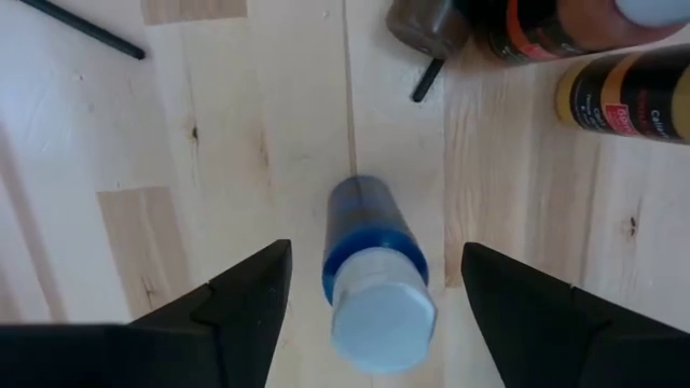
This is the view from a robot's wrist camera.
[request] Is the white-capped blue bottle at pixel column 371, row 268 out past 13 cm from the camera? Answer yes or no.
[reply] No.
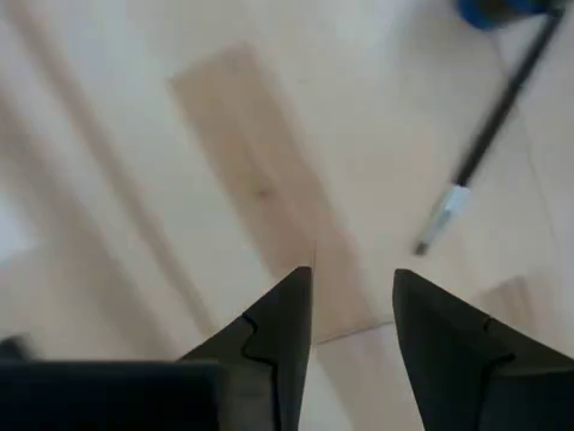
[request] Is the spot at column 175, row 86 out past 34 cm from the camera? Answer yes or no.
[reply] No.
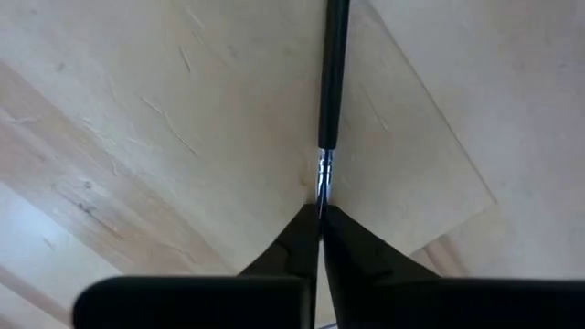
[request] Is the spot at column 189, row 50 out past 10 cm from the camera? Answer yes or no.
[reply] No.
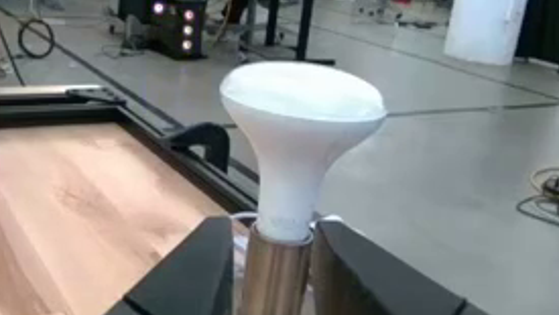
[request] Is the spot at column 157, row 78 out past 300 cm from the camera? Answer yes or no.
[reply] Yes.
